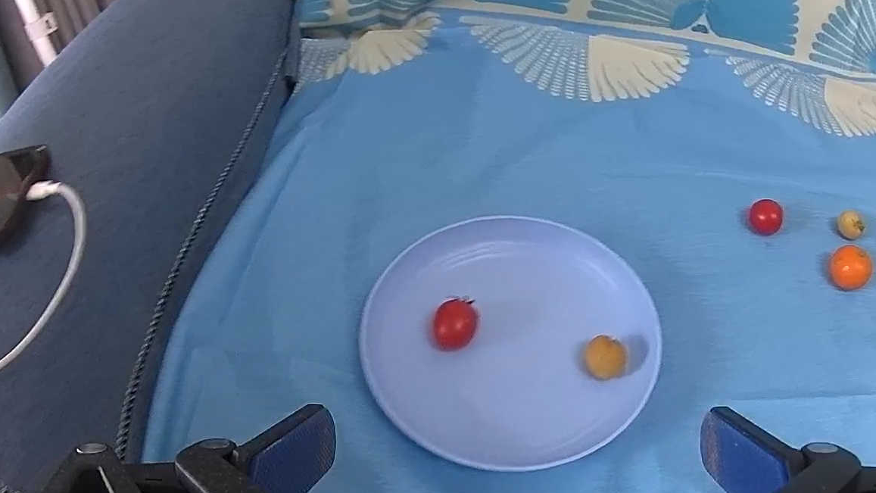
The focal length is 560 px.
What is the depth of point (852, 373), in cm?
37.2
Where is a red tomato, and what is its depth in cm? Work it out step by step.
Position in the image: (455, 320)
Endpoints: (455, 298), (455, 349)
Span in the image = 349 - 298 = 51 px
Actual span: about 3.3 cm
Distance = focal length * actual span / span in the image = 560 * 3.3 / 51 = 36.2 cm
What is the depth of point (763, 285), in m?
0.425
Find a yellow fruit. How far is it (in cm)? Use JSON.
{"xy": [603, 355], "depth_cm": 35.8}
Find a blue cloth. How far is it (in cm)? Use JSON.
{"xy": [375, 160], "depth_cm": 47.9}
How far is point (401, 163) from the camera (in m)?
0.481
